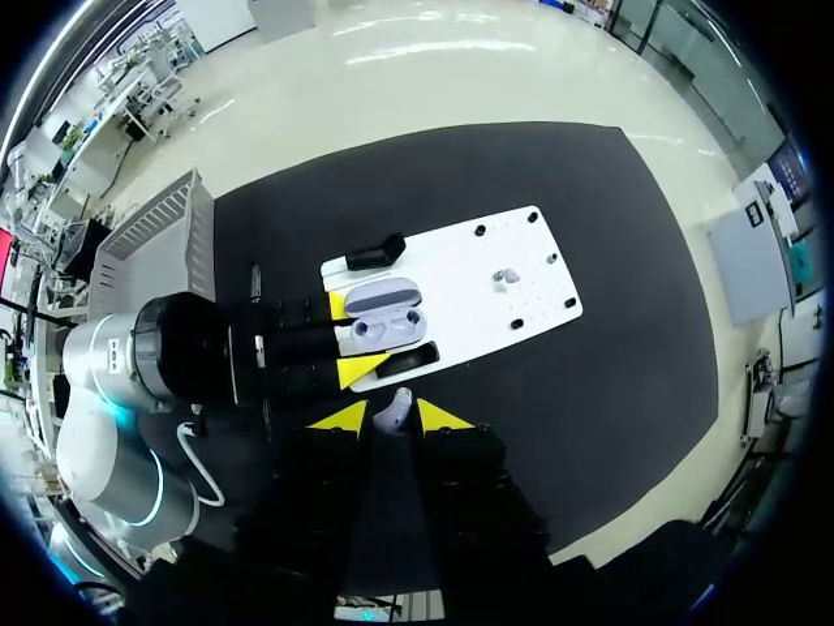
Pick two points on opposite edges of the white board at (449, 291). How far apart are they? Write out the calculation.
Physical size ≈ 15.6 cm
Endpoints: (432, 231), (470, 359)
Apparent size = √((470 - 432)² + (359 - 231)²) = 134 px
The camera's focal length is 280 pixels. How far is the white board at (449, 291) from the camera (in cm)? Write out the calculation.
Distance = focal length × physical size / apparent size = 280 × 15.6 / 134 = 32.6 cm
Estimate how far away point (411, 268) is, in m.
0.32
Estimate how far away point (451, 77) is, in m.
1.43
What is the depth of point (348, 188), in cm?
35.3
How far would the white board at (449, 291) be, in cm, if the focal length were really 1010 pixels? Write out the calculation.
Distance = focal length × physical size / apparent size = 1010 × 15.6 / 134 = 117.6 cm
